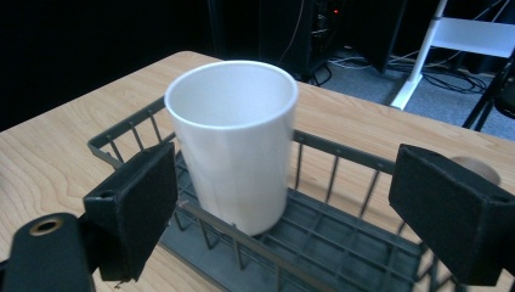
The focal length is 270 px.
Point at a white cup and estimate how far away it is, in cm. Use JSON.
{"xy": [231, 99], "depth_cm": 18.2}
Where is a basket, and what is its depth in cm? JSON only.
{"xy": [326, 251], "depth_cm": 19.2}
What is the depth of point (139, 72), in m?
0.51
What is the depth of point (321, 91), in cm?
43.2
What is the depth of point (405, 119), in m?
0.37
